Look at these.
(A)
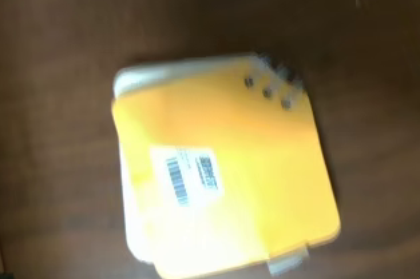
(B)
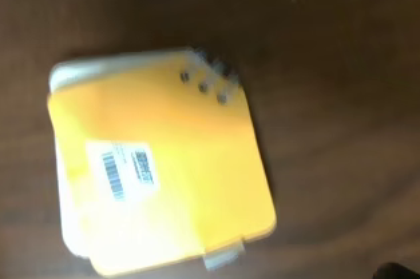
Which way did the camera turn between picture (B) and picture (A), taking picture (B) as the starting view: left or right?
Left
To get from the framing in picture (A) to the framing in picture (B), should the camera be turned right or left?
Right
